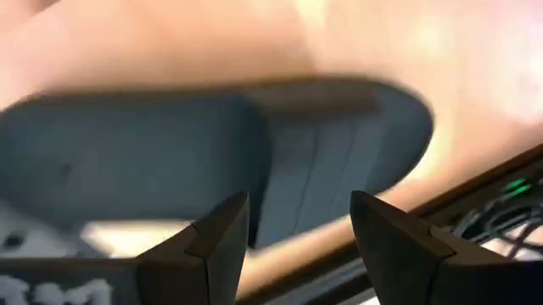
[request] Please report the distance between the lens and point [353, 76]. I need it in cm. Round it.
[reply] The distance from the camera to point [353, 76] is 17 centimeters.
[request] What distance separates point [256, 43] from the camera (cm)? Round it.
[reply] From the viewpoint of this photo, point [256, 43] is 15 centimeters away.
[request] I need to know: is point [435, 42] over 30 centimeters from the camera?
[reply] Nope
[request] From this vantage point, how far off is point [466, 46] (cm)? Round it.
[reply] Point [466, 46] is at a depth of 18 centimeters.
[request] Please identify which of point [450, 39] and point [411, 164] is nearest the camera.
[reply] Measured from the camera, the closer of point [450, 39] and point [411, 164] is point [450, 39].
[request] what depth is point [415, 146] at
I need it in cm. Round it.
[reply] The range from the camera to point [415, 146] is 20 centimeters.
[request] Judging from the image, how far is point [411, 164] from point [466, 46] (cm)? Round it.
[reply] The distance from point [411, 164] to point [466, 46] is 9 centimeters.
